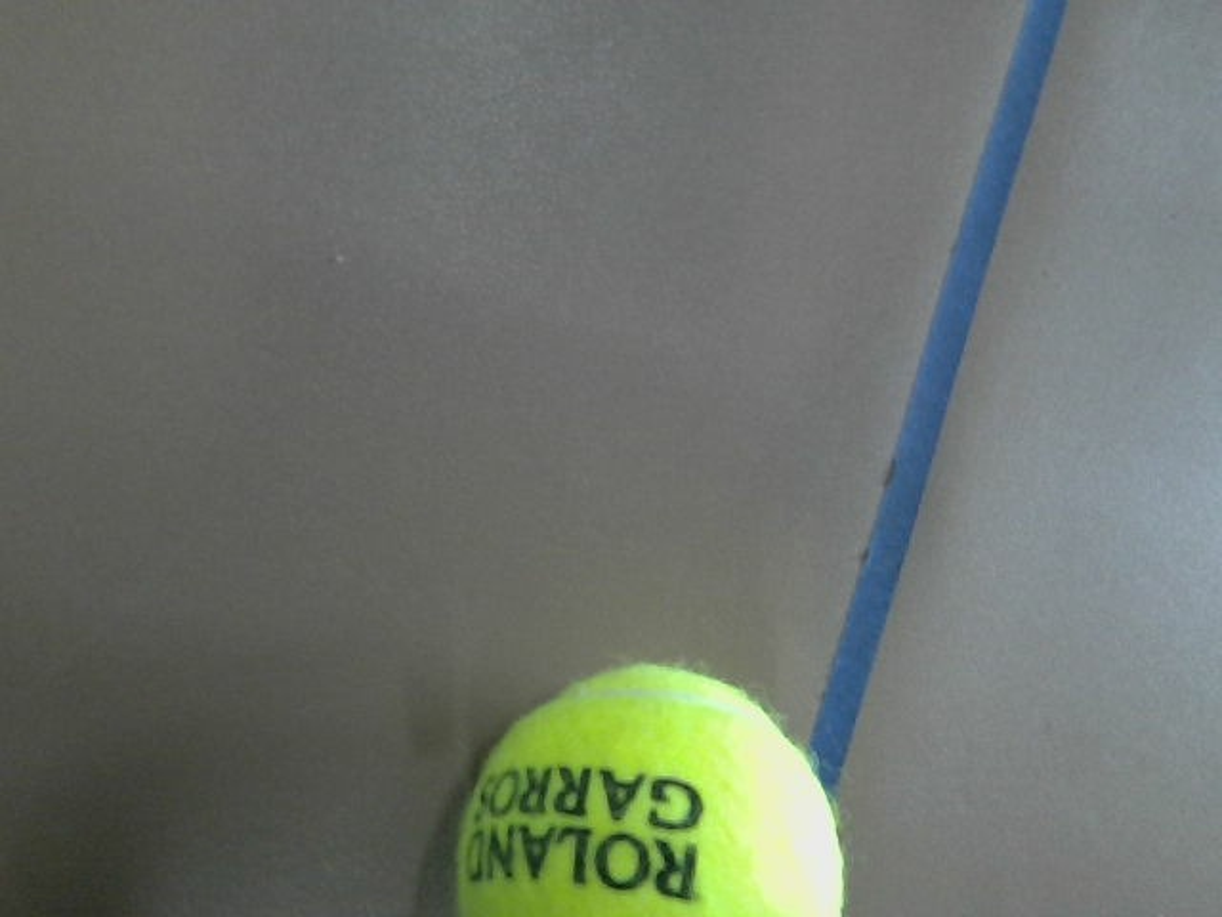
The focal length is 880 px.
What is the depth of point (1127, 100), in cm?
22.3
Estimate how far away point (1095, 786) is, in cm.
22.6
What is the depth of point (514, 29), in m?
0.185
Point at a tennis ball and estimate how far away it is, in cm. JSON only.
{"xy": [646, 793], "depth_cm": 13.9}
